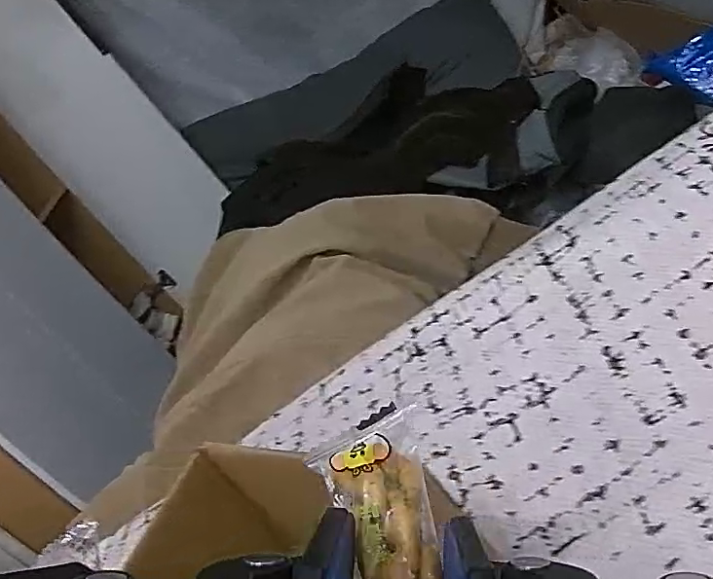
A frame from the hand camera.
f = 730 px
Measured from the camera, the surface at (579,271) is 0.440m away.
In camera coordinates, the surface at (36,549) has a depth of 1.052m.
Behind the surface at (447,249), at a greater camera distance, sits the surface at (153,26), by 0.818m.
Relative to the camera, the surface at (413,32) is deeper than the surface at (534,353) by 1.389m.
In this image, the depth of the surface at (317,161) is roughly 1.631m.
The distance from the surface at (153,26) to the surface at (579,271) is 1.592m.
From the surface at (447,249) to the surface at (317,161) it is 0.789m.
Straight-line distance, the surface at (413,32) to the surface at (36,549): 1.485m.
